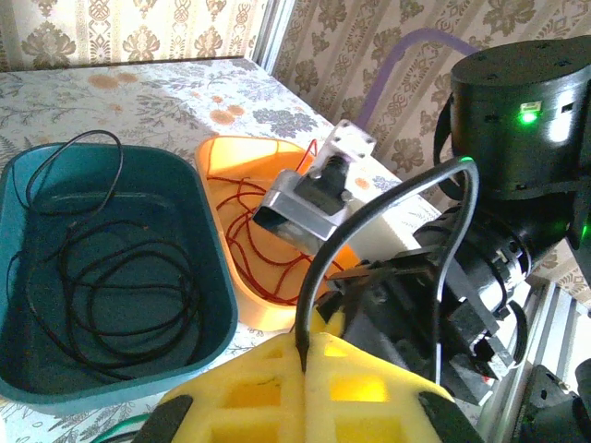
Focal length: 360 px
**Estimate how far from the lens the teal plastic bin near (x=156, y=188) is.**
15.9 inches

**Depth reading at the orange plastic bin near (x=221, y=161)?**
18.0 inches

